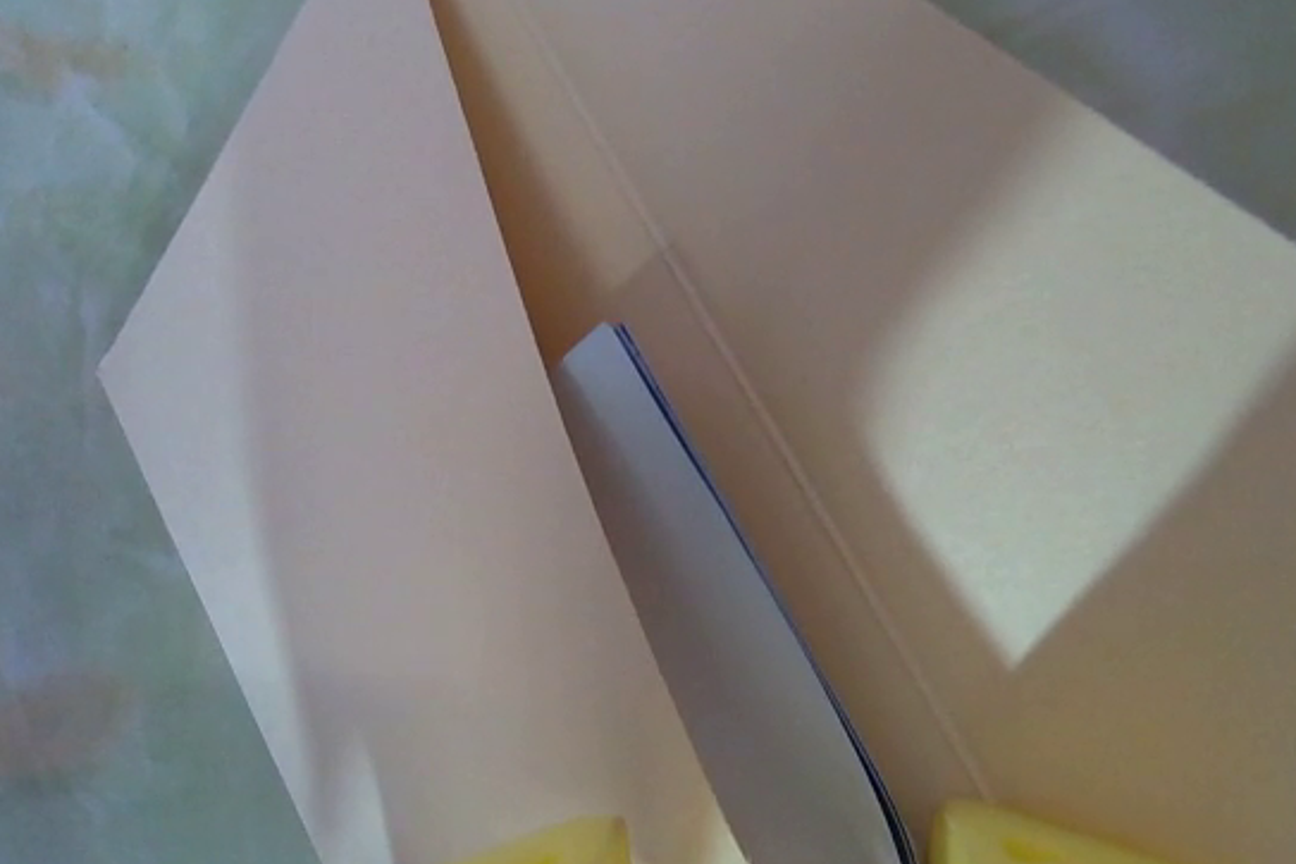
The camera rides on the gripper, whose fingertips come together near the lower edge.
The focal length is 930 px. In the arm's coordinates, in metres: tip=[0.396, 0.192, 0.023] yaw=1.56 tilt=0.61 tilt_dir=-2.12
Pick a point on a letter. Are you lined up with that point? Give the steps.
Letter: pixel (707, 633)
Going straight down, the gripper lands at: (807, 829)
Gap right in the picture ≈ -0.011 m
Gap up in the picture ≈ 0.020 m
Picture right, in the arm's axes = (cos(yaw), sin(yaw)) = (cos(1.56), sin(1.56)) = (0.011, 1.000)
Picture up, in the arm's axes = (-sin(yaw), cos(yaw)) = (-1.000, 0.011)
Move = gap right * picture right + gap up * picture up = -0.011 * (0.011, 1.000) + 0.020 * (-1.000, 0.011) = (-0.020, -0.011) m
New position = tip + move = (0.396, 0.192) + (-0.020, -0.011) = (0.376, 0.181) m
Length of the move = sqrt((-0.020)^2 + (-0.011)^2) = 0.023 m
Lined up (within 0.02 m)? 0.023 >= 0.02, so no
